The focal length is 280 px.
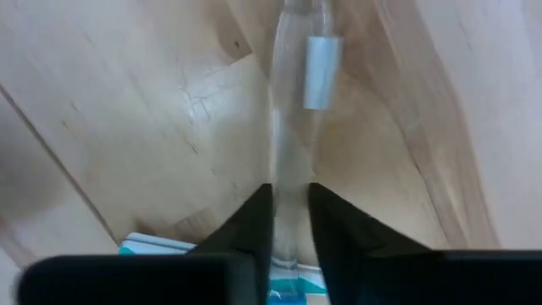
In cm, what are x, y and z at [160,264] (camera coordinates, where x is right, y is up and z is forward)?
(-1.4, -1.5, 3.5)

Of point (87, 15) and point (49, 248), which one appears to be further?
point (49, 248)

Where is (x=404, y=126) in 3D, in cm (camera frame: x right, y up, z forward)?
(4.9, 0.9, 10.0)

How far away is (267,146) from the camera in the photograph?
102 mm

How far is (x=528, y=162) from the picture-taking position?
104 millimetres

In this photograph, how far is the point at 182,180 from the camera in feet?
0.35

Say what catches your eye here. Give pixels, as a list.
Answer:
- clear-handled utensil (292, 152)

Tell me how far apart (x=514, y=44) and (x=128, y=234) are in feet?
0.52

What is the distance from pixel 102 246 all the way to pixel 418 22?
14.6 cm

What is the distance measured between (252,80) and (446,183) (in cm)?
8.4

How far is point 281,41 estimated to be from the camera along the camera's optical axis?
0.304ft

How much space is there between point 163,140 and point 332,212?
65 millimetres

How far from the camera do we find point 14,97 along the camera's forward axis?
97 mm

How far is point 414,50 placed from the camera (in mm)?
94

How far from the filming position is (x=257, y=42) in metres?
0.09

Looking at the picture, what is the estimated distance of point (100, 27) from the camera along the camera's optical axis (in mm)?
92

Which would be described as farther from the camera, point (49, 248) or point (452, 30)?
point (49, 248)
